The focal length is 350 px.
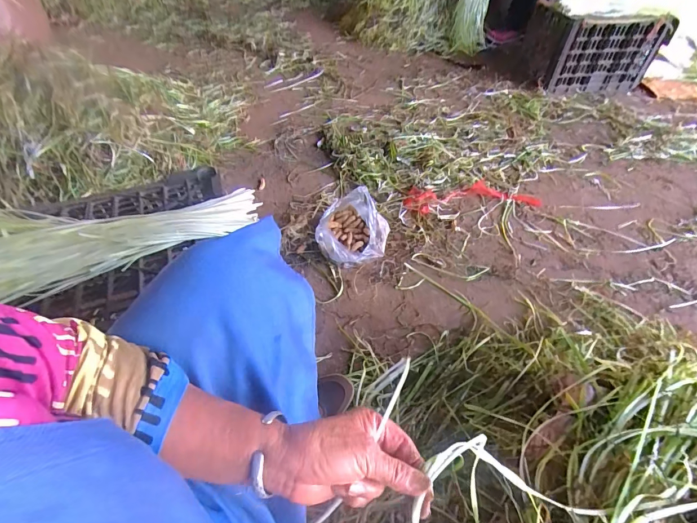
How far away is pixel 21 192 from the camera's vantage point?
108.6cm

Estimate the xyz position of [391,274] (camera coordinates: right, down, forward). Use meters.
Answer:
(0.117, 0.037, 0.940)

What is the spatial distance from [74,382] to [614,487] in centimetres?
54.9

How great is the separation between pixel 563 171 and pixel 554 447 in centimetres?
113.6

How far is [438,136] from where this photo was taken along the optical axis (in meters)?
1.432

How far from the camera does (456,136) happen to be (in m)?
1.424

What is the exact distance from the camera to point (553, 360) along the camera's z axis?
0.630 meters

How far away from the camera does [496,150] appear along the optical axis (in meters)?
1.370

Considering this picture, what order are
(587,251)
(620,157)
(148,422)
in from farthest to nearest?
(620,157) → (587,251) → (148,422)

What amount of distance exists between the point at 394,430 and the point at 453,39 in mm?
2530

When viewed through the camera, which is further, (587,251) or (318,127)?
(318,127)

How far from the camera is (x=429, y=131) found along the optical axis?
1.463 meters

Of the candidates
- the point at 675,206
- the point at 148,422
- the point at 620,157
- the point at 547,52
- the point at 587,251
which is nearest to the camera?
the point at 148,422

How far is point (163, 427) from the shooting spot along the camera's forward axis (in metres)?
0.287

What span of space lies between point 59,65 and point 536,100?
5.947ft

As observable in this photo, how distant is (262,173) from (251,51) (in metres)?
1.076

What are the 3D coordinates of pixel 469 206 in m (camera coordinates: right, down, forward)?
(0.388, -0.174, 1.128)

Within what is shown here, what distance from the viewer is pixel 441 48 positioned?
2.181 metres

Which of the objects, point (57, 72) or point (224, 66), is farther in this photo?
point (224, 66)

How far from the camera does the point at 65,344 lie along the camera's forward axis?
0.287 meters

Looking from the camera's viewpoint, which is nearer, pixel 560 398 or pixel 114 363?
pixel 114 363

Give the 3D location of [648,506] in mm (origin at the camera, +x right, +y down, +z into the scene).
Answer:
(318, 260, 360)

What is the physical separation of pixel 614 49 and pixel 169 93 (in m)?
2.029
